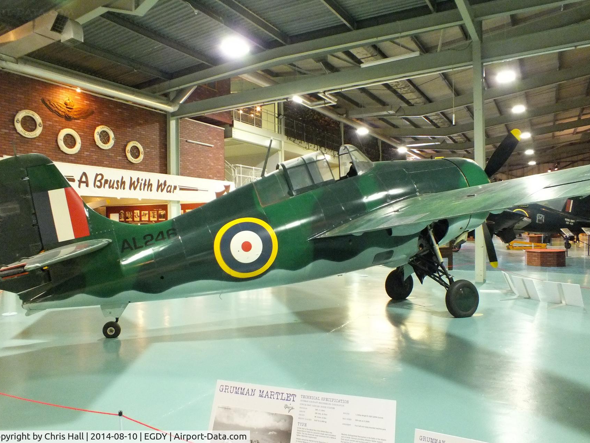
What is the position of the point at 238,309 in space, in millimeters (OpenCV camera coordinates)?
(-997, 1543, 6525)

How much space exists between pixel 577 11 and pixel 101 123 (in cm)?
1301

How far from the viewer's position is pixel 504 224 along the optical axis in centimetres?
690

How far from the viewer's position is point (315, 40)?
9.07 m

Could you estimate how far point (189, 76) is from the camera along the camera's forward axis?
1134 centimetres

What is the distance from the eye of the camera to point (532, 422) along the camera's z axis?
106 inches

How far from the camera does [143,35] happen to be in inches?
355

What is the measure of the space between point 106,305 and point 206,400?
1889mm

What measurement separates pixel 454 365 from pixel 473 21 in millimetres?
7216

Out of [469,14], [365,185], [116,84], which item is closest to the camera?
[365,185]

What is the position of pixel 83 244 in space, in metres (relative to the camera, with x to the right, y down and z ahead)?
(-2.30, 0.25, 4.00)

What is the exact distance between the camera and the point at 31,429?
2.58 m

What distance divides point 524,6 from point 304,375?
8.36 meters

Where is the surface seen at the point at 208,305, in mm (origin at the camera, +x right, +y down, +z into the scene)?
(-1622, 1565, 6929)

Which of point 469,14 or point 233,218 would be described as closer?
point 233,218

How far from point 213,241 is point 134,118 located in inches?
399

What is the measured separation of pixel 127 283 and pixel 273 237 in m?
1.76

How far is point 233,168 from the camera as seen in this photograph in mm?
17658

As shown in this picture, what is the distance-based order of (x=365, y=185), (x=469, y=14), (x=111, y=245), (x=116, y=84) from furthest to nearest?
(x=116, y=84) → (x=469, y=14) → (x=365, y=185) → (x=111, y=245)

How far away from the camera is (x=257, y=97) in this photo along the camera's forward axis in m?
11.4

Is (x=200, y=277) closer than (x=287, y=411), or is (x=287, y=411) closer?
(x=287, y=411)

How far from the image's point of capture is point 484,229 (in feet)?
21.2

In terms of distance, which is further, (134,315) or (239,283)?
(134,315)
